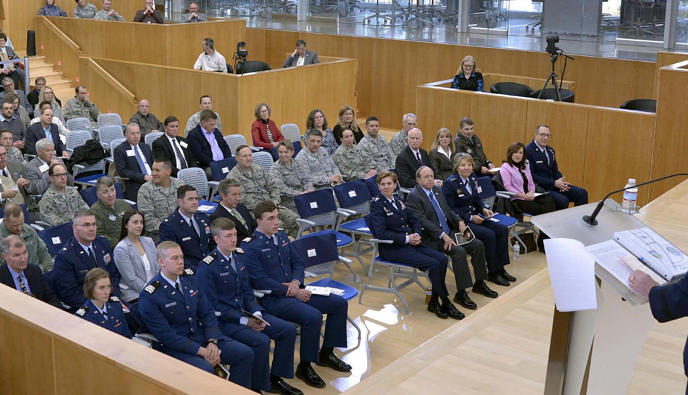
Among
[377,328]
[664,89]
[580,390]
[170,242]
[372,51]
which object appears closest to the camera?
[580,390]

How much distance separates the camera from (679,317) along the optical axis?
2.95m

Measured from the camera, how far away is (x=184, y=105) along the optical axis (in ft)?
39.3

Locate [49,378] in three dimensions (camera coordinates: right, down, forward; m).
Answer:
(-1.01, 0.62, 2.97)

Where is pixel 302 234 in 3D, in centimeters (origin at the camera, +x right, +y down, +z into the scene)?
(-36, 32, 773)

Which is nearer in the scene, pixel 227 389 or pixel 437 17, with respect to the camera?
pixel 227 389

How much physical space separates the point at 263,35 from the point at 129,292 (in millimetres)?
10952

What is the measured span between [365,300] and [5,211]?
2961mm

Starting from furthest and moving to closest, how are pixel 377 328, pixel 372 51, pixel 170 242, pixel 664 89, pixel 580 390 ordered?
pixel 372 51
pixel 664 89
pixel 377 328
pixel 170 242
pixel 580 390

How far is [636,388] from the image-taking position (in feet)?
15.2

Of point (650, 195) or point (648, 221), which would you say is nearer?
point (648, 221)

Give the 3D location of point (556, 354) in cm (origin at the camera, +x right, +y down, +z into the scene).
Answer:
(75, 56, 326)

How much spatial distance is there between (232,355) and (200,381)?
252 cm

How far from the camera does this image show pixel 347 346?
6.23 m

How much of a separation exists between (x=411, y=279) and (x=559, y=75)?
6570mm

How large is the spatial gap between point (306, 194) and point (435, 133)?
155 inches

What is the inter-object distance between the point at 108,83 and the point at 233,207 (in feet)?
24.1

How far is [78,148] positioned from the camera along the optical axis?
884 centimetres

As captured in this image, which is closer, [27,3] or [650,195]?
[650,195]

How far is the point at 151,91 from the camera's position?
41.0ft

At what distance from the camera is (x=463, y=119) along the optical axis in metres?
9.13

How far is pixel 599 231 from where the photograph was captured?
3210 mm

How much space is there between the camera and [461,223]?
7.69m
